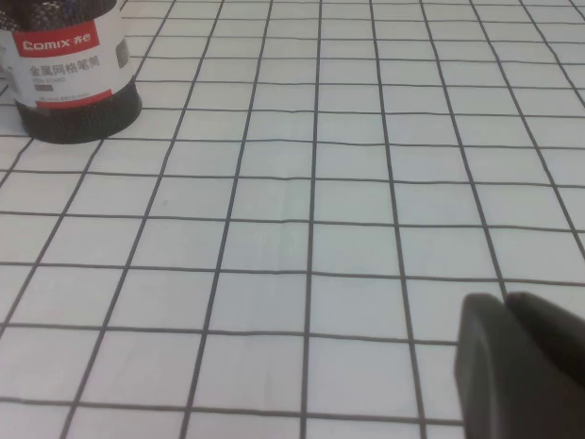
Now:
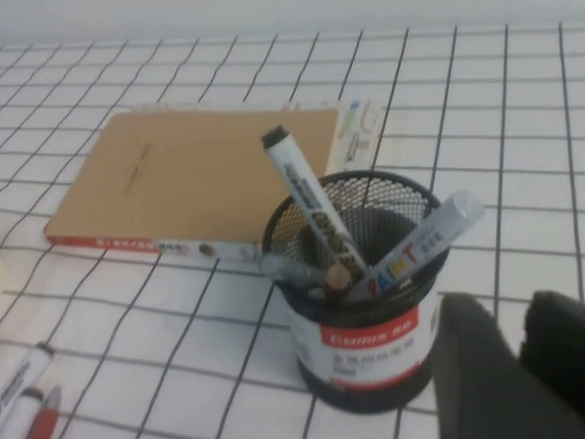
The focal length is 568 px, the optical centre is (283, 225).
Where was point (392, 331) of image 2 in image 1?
[73, 40]
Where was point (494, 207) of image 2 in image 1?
[208, 32]
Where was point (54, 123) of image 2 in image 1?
out of view
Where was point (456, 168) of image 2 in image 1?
[185, 12]
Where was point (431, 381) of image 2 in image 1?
[131, 124]
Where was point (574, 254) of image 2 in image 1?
[258, 54]
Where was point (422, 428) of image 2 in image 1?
[117, 147]
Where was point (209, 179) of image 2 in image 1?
out of view
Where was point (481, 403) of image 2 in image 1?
on the gripper
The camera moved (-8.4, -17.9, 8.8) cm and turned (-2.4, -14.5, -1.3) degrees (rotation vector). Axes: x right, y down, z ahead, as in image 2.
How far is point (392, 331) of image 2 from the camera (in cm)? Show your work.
In image 1: (73, 40)
Lens distortion: small
With the camera's turn undone = (73, 40) rotated by (2.4, 14.5, 1.3) degrees = (228, 22)
Disparity in y = 22 - 331 = -309 px
Pixels from centre = 22 - 225 = -203 px
Depth = (focal length * move down - pixels from centre * move ahead) / disparity = (568 * (-17.9) - (-203) * 8.8) / (-309) = (-10167.2 - (-1786.4)) / (-309) = -8380.8 / (-309) = 27.1 cm
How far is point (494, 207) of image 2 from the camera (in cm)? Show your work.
In image 1: (208, 32)
Lens distortion: small
With the camera's turn undone = (208, 32) rotated by (2.4, 14.5, 1.3) degrees = (357, 5)
Disparity in y = 5 - 207 = -202 px
Pixels from centre = 5 - 225 = -220 px
Depth = (focal length * move down - pixels from centre * move ahead) / disparity = (568 * (-17.9) - (-220) * 8.8) / (-202) = (-10167.2 - (-1936)) / (-202) = -8231.2 / (-202) = 40.7 cm
